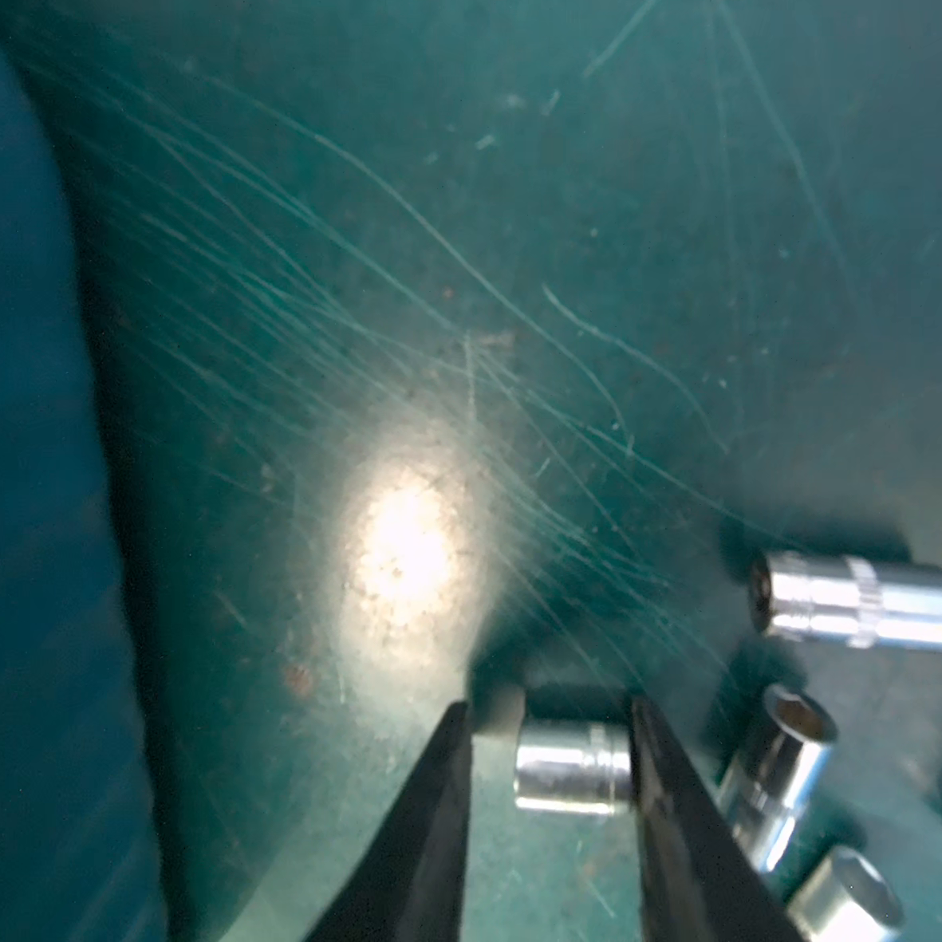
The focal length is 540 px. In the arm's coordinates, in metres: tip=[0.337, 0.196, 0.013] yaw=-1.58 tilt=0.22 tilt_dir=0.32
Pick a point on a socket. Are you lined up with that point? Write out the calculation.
Socket: pixel (574, 768)
Where the gripper would land: (540, 753)
Offset right in the image ≈ 0.006 m
Offset up in the image ≈ 0.003 m
Image right, in the arm's axes = (cos(yaw), sin(yaw)) = (cos(-1.58), sin(-1.58)) = (-0.009, -1.000)
Image up, in the arm's axes = (-sin(yaw), cos(yaw)) = (1.000, -0.009)
Move = offset right · image right + offset up · image up = 0.006 · (-0.009, -1.000) + 0.003 · (1.000, -0.009) = (0.003, -0.006) m
New position = tip + move = (0.337, 0.196) + (0.003, -0.006) = (0.340, 0.190) m
Length of the move = √(0.003² + (-0.006)²) = 0.007 m
Lined up (within 0.02 m)? 0.007 < 0.02, so yes
